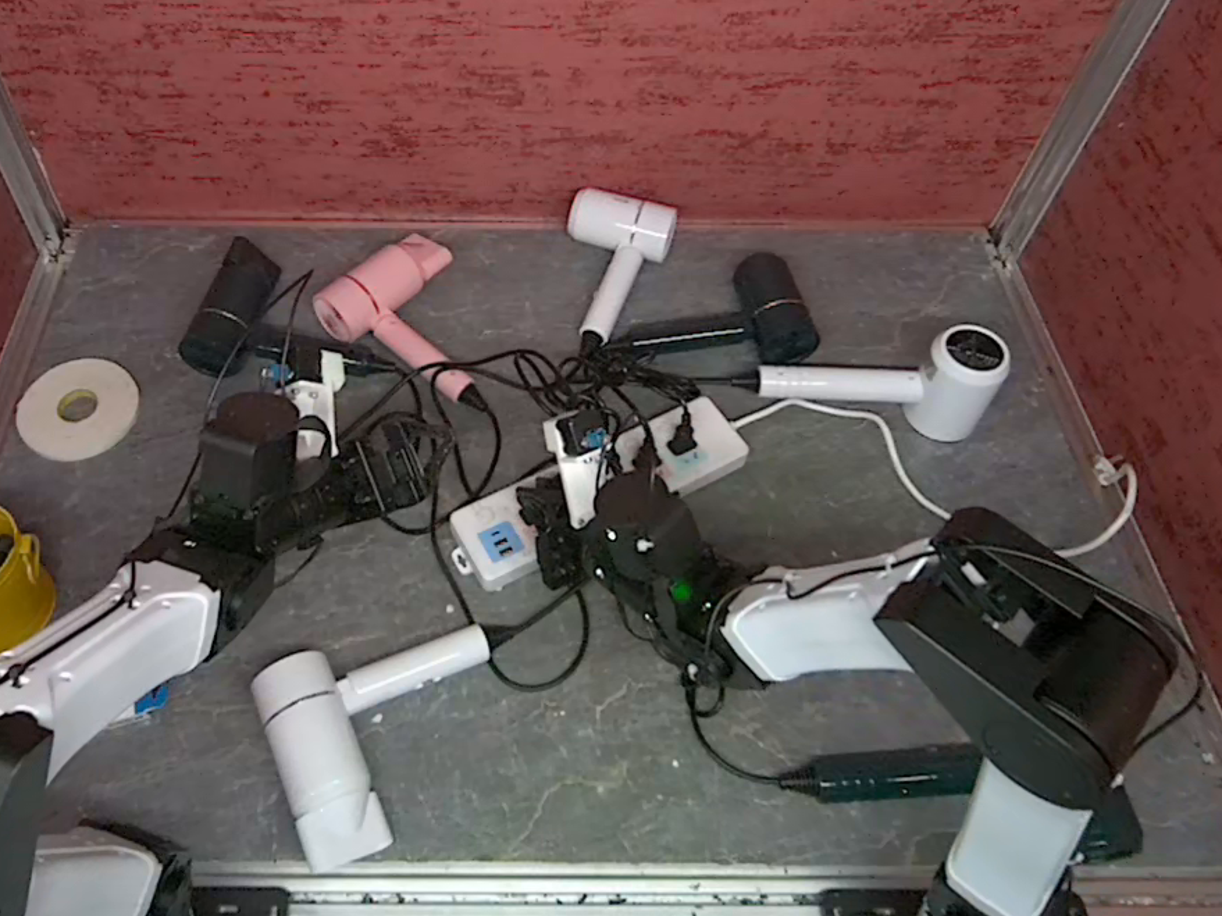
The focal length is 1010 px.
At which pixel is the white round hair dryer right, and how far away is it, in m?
(955, 384), 0.982 m
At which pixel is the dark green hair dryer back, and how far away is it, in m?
(773, 317), 1.085 m
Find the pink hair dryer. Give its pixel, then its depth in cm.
(367, 298), 108.7 cm
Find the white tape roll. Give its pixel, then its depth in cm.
(118, 401), 106.4 cm
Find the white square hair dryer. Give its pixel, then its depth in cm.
(636, 231), 115.5 cm
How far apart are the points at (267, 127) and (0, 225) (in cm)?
33.3
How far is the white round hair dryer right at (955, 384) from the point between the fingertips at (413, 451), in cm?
53.4
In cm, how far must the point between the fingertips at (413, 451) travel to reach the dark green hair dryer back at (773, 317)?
44.4
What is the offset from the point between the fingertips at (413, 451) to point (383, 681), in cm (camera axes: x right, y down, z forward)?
-2.3, 18.9, -3.2
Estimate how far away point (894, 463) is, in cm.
100.7
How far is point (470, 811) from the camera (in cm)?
81.9
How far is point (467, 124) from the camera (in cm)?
114.2
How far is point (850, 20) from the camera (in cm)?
103.5
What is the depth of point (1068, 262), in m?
1.167
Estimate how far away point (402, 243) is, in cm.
116.2
